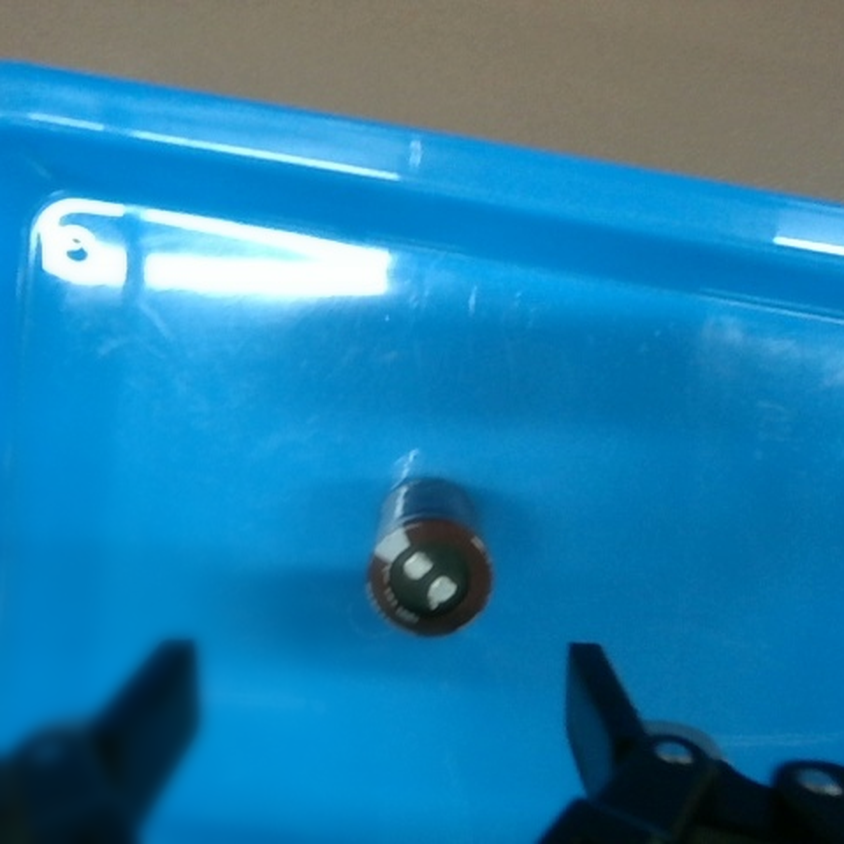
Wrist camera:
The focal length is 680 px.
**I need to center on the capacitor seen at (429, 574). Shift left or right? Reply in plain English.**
To center on the capacitor seen at (429, 574), the arm must translate right.

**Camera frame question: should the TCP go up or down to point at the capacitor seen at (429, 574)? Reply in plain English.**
Seen from the hand camera, aiming at the capacitor seen at (429, 574) calls for a shift up.

